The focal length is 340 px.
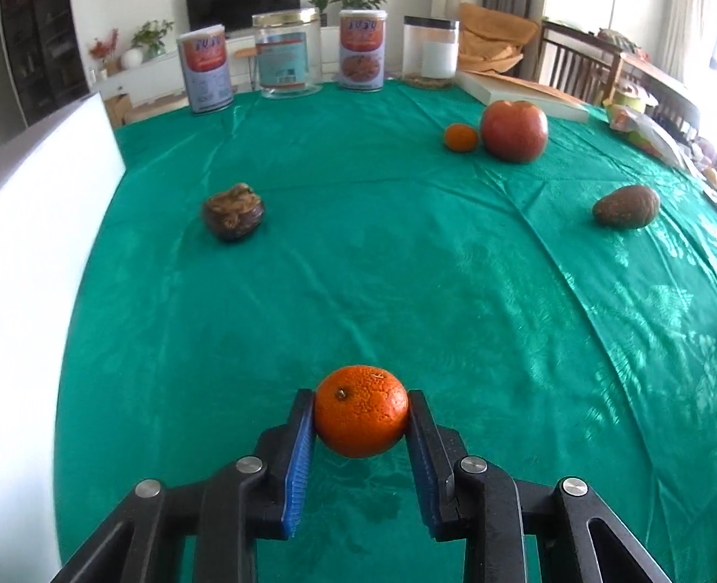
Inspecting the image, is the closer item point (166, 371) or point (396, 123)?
point (166, 371)

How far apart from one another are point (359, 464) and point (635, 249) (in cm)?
27.5

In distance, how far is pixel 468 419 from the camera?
135 mm

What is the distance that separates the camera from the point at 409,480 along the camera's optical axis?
11.9 centimetres

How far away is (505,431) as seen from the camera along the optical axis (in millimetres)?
130

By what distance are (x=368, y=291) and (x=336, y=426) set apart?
0.095 m

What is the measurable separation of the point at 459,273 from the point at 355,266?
60 millimetres

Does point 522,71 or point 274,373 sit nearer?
point 274,373

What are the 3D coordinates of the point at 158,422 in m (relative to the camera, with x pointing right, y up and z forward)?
(-0.093, -0.059, 0.130)

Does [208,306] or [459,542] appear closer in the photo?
[459,542]

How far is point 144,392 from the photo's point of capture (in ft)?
0.456

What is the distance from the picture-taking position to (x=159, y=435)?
12.6 centimetres

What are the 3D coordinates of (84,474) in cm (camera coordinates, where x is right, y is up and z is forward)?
(-13.3, -8.6, 10.7)

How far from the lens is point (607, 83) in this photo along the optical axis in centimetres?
127.2

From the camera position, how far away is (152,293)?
17.9cm

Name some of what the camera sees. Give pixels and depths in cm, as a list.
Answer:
- wrinkled brown fruit (234, 210): 19.4 cm
- green tablecloth (362, 256): 19.9 cm
- white box (519, 93): 39.7 cm
- red apple (514, 129): 25.8 cm
- orange mandarin (361, 409): 9.6 cm
- smaller mandarin (459, 138): 28.2 cm

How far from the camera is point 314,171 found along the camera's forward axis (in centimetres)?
26.2

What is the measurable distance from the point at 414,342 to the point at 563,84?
240.7cm
